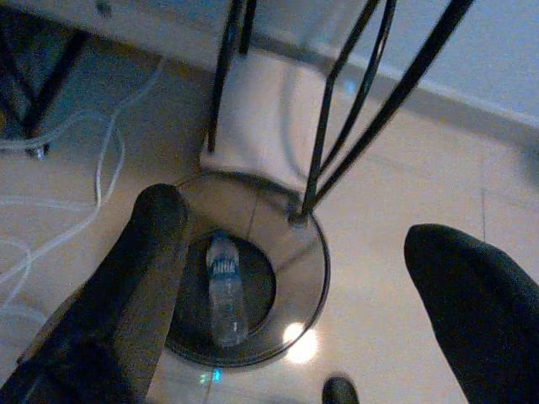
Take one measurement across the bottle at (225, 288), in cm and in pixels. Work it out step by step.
True size: about 5.1 cm
Opposite edges: (210, 290), (241, 287)
Size in pixels = sqrt((241 - 210)^2 + (290 - 287)^2) = 31 px
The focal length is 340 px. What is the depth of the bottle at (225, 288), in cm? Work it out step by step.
Distance from the camera = focal length * true size / size in pixels = 340 * 5.1 / 31 = 55.9 cm
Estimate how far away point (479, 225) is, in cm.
82.4
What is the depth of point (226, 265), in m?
0.576
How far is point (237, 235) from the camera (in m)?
0.641
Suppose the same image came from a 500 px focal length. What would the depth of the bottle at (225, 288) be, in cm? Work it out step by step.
Distance from the camera = focal length * true size / size in pixels = 500 * 5.1 / 31 = 82.3 cm
